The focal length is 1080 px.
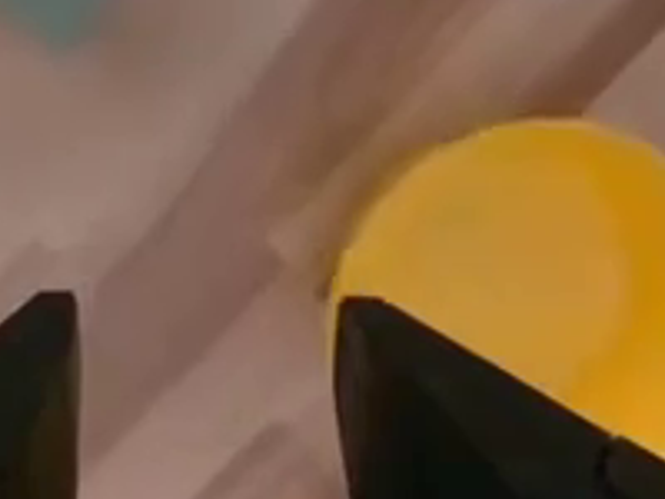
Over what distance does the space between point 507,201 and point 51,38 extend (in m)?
0.22

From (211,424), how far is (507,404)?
28.9 cm

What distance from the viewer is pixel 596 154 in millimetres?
358

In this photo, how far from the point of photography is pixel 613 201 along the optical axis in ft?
1.20

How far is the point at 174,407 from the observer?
14.27 inches

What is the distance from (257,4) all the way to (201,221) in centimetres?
7.2

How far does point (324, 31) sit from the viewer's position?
0.35 metres

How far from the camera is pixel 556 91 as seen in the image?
367 mm

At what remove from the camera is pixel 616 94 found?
37.2 centimetres

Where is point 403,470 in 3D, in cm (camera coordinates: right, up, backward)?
(0.5, -1.8, -9.1)

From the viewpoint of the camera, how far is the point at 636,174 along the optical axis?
35.7 centimetres

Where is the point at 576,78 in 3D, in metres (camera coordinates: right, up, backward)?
(0.077, 0.057, -0.368)

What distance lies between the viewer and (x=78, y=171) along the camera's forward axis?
0.34m

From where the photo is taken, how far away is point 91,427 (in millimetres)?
358

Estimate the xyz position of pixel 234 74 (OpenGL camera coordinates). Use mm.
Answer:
(-32, 56, -342)
